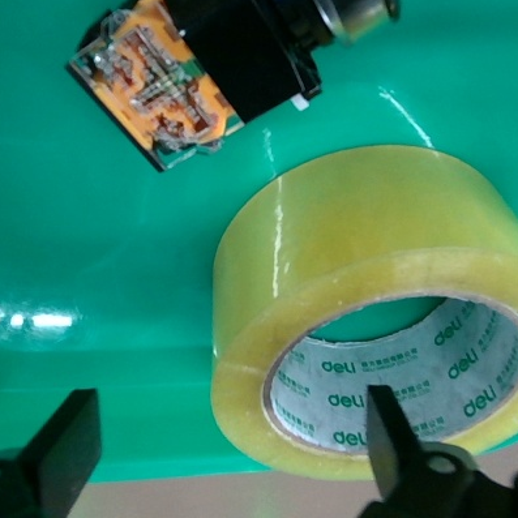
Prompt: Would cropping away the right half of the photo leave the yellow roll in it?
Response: No.

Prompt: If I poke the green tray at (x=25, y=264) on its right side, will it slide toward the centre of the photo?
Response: No.

